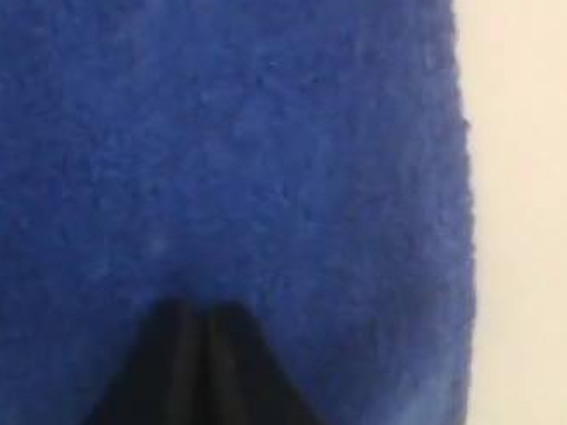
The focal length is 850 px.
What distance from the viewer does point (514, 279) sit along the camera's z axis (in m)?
0.128

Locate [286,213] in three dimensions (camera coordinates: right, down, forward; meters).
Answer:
(0.000, 0.000, 0.119)

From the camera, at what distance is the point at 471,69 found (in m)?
0.116

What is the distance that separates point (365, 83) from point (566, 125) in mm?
29

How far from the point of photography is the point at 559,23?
0.381 ft

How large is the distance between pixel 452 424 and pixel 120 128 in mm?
67

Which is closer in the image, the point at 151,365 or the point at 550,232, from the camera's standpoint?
the point at 151,365

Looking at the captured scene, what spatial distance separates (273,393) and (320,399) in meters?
0.035

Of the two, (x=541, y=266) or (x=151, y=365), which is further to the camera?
(x=541, y=266)

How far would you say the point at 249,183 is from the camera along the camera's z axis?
11.7 cm

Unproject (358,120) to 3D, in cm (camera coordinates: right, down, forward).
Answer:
(1.0, -1.3, 11.6)

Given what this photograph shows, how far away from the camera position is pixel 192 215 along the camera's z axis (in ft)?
0.382

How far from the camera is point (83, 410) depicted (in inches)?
4.81

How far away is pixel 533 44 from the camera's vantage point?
11.7cm

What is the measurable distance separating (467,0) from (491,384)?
5.7cm

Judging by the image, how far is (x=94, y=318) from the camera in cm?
11.8

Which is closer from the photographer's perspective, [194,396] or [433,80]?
[194,396]

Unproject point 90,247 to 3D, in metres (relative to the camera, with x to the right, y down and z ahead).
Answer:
(-0.026, 0.005, 0.115)

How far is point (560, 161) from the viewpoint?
0.404 ft

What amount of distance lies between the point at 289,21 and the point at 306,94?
1.0cm

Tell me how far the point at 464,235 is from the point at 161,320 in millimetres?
45
